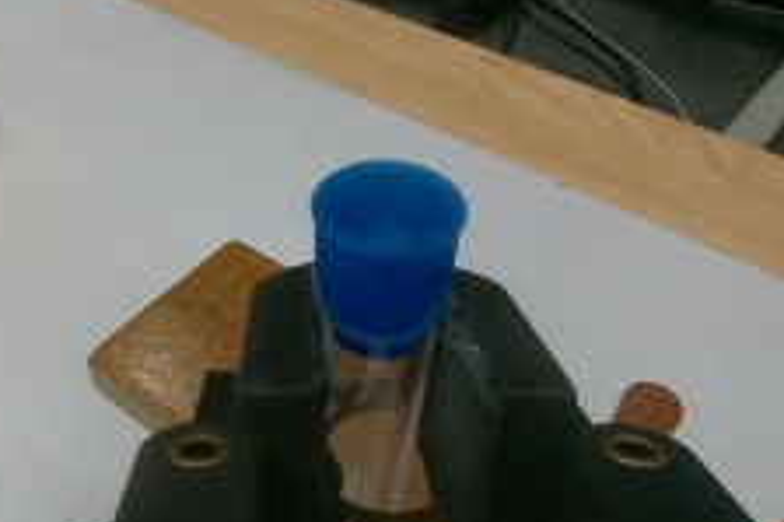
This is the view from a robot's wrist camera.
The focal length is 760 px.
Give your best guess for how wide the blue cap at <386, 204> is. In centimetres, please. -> 1.2 centimetres.
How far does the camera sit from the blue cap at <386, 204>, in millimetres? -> 72 millimetres.
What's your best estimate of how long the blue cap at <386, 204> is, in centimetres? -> 1.9 centimetres.
